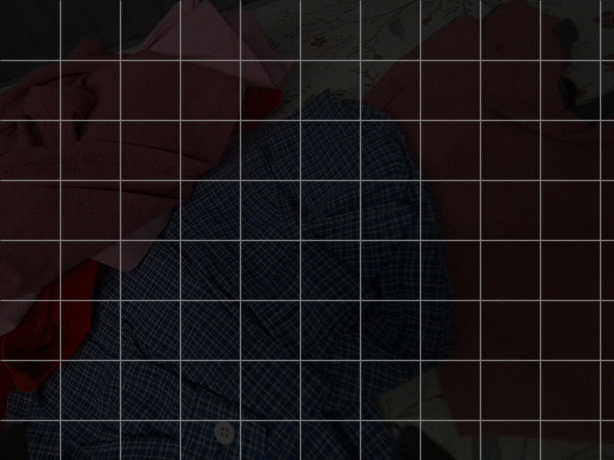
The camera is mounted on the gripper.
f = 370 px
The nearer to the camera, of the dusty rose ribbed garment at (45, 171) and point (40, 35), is the dusty rose ribbed garment at (45, 171).
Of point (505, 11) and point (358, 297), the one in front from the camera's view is point (358, 297).
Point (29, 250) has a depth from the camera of 20.6 cm.
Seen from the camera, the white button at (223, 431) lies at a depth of 21.3 cm.
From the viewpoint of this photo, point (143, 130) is 25.1 cm away.
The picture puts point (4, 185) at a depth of 20.7 cm.
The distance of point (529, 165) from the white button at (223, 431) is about 23.0 cm.
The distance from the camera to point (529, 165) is 25.3 cm.
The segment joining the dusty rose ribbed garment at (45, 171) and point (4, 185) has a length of 2.9 cm.
